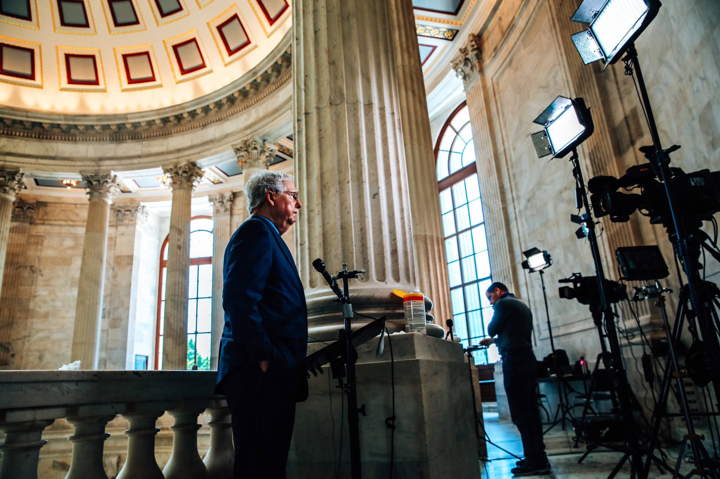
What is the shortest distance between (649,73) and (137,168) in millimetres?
14054

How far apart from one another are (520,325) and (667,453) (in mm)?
2132

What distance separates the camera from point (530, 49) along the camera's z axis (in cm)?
955

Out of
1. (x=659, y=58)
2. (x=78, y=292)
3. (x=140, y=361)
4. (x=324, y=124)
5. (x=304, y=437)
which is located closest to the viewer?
(x=304, y=437)

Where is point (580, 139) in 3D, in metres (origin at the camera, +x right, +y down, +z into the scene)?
(1.62, -0.74, 3.50)

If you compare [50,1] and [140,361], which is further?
[140,361]

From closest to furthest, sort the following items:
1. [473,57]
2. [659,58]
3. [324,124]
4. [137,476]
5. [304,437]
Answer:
[137,476] < [304,437] < [324,124] < [659,58] < [473,57]

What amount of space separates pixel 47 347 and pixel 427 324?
17.8 meters

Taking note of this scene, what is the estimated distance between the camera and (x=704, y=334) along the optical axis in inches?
93.1

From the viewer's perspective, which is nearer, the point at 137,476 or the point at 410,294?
the point at 137,476

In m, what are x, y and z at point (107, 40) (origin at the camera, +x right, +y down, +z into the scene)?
(-8.55, -6.76, 16.11)

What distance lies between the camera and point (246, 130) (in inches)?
552

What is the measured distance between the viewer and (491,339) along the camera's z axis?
16.3ft

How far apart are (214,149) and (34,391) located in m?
13.5

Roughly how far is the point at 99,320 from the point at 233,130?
22.0ft

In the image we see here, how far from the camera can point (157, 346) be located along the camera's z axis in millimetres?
18984

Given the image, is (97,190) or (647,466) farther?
(97,190)

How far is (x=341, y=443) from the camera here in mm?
2586

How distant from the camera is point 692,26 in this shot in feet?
17.4

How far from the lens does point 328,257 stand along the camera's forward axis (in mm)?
3092

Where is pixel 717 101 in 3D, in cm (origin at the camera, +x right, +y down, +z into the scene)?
(374, -144, 497)

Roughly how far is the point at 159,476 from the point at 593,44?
3685 millimetres

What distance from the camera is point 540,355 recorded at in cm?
924
